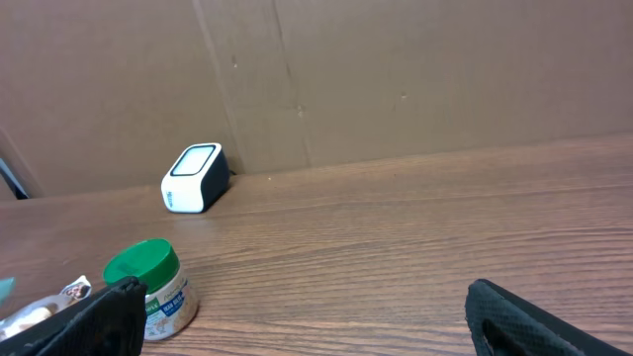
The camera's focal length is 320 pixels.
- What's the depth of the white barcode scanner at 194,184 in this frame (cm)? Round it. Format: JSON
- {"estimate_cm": 55}
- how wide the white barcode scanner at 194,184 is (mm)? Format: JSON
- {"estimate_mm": 116}
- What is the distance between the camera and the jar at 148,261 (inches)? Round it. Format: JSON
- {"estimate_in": 12}
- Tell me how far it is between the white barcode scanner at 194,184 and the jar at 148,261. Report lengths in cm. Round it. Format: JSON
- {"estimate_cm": 25}
